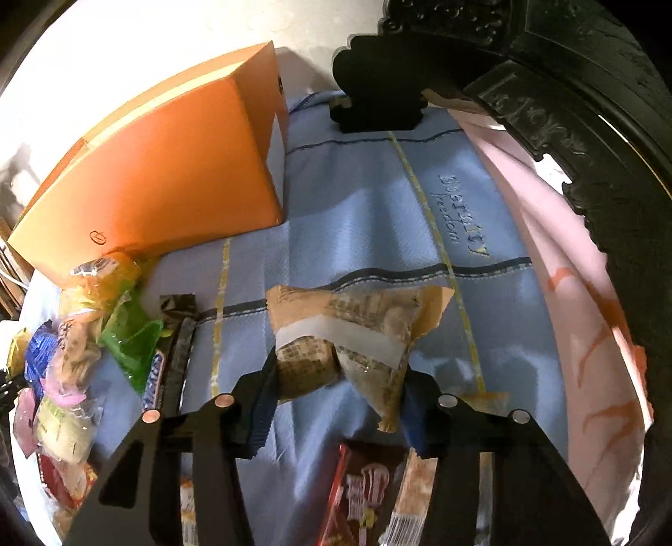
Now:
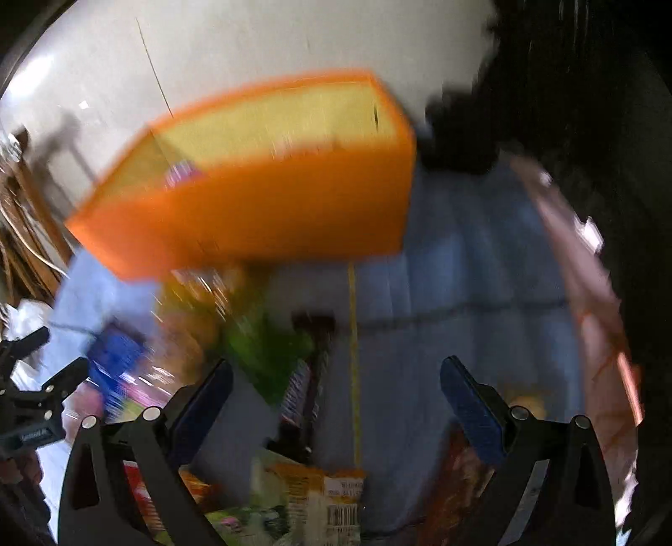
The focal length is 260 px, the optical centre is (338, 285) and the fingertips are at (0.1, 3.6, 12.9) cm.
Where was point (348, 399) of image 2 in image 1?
[209, 393]
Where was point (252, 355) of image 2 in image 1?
[115, 342]
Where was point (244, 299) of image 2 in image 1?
[119, 286]
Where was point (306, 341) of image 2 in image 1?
[161, 326]
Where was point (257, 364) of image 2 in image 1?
[119, 352]
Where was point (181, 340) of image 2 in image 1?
[71, 332]
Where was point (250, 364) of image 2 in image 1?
[113, 352]
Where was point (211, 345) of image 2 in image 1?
[94, 335]
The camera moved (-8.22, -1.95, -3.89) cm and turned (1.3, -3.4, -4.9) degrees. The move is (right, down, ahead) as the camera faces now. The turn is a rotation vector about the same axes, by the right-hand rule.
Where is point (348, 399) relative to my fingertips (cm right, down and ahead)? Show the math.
In image 1: (209, 393)
Lens distortion: too large to triangulate
Estimated depth ≈ 17.5 cm
Right of the camera ≈ 0.7 cm
Down from the camera ≈ 8.3 cm
Offset = (right, down, depth) - fingertips = (0.7, 8.3, 17.5) - (0.1, 3.6, 12.9) = (0.6, 4.7, 4.6) cm
Between the fingers? no
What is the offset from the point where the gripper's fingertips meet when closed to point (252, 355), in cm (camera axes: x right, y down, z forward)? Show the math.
In image 1: (115, 342)
Lens distortion: too large to triangulate
Estimated depth ≈ 16.2 cm
Right of the camera ≈ -5.7 cm
Down from the camera ≈ 4.7 cm
Offset = (right, down, depth) - fingertips = (-5.7, 4.7, 16.2) - (0.1, 3.6, 12.9) = (-5.8, 1.1, 3.3) cm
Between the fingers? no
